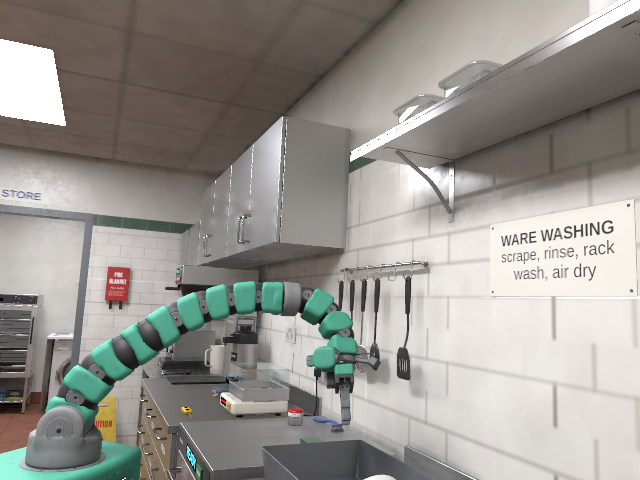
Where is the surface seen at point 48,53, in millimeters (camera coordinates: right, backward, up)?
(-1350, -2539, 927)

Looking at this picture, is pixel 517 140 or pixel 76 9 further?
pixel 76 9

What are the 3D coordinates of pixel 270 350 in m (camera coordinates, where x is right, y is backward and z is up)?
(-0.298, -3.069, -0.664)

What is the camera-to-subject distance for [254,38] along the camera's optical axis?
2.329 metres

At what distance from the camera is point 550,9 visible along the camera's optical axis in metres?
1.303

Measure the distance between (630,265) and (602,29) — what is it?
0.487m

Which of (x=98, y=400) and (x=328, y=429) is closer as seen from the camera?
(x=98, y=400)

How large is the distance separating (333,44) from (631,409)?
1905 mm

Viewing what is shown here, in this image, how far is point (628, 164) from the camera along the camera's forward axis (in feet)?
3.500

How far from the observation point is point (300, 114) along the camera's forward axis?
2973 millimetres

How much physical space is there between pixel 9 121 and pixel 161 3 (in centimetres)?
217.7

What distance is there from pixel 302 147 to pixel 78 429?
4.671 ft

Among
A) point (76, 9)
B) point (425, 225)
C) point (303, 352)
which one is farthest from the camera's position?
point (303, 352)

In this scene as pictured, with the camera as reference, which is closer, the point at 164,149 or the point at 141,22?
the point at 141,22

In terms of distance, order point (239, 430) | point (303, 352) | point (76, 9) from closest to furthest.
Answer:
point (239, 430), point (76, 9), point (303, 352)

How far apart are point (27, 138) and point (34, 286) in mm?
3358

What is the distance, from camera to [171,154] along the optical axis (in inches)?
167.32

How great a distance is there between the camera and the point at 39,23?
2.284 metres

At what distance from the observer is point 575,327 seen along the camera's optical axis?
114.7cm

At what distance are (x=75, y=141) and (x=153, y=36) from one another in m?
2.027

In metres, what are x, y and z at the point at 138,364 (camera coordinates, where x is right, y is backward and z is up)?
(-0.451, -1.268, -0.309)

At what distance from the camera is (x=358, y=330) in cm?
208.0

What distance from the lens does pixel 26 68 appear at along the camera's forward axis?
2.720 metres
